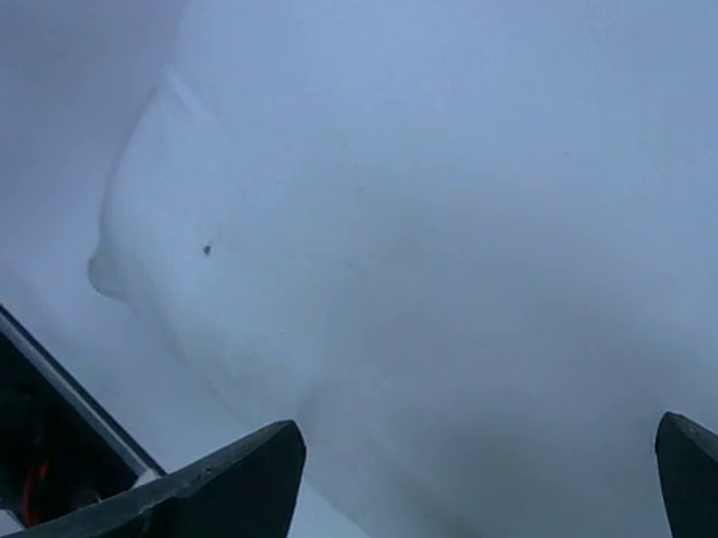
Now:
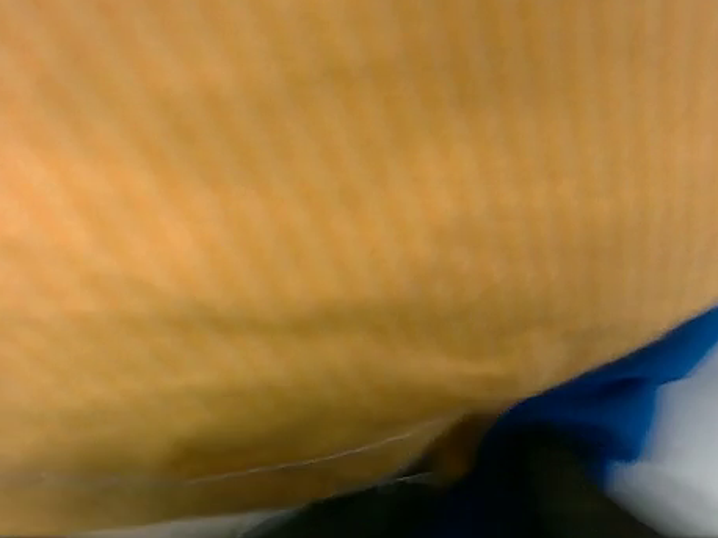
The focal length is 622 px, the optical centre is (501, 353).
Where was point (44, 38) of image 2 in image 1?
out of view
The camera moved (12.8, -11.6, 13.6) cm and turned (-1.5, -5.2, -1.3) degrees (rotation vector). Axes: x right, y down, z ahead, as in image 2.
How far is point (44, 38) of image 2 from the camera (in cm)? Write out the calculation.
Match in image 1: out of view, so can't triangulate
Estimated depth: about 5.8 cm
